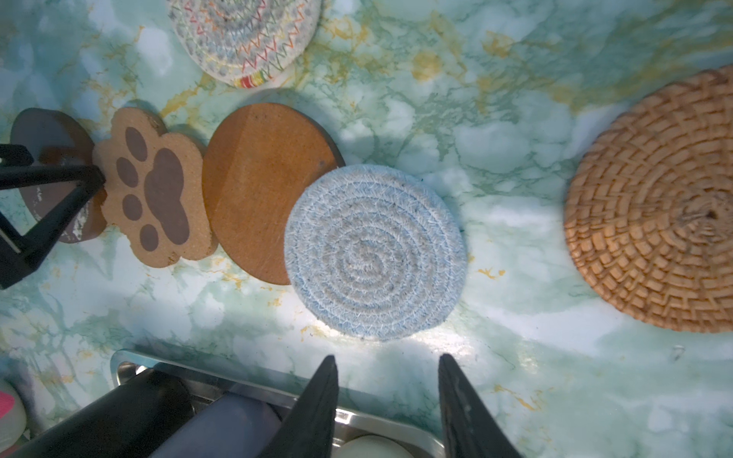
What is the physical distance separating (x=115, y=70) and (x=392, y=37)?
0.698 feet

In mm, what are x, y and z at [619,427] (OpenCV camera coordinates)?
(133, 106, 143)

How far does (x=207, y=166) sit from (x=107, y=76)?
116 millimetres

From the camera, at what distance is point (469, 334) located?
15.6 cm

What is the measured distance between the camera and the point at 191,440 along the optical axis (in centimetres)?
17.8

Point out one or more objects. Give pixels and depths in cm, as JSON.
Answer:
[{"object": "grey-blue coaster", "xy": [373, 253], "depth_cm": 14.9}]

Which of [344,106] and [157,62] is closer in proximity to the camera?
[344,106]

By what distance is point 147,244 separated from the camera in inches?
8.28

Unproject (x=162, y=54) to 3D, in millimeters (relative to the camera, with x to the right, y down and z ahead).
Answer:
(-152, -110, 178)

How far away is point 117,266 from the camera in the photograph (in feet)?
0.778

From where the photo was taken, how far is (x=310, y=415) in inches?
2.54

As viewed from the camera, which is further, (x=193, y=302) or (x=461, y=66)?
(x=193, y=302)

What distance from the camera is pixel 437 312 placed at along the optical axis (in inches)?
5.95

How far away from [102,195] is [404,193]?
0.856 ft

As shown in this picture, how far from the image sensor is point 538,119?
12.4cm

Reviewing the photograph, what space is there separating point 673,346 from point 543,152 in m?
0.113

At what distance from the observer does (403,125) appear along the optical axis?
5.59 inches

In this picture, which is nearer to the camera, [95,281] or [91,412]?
[91,412]
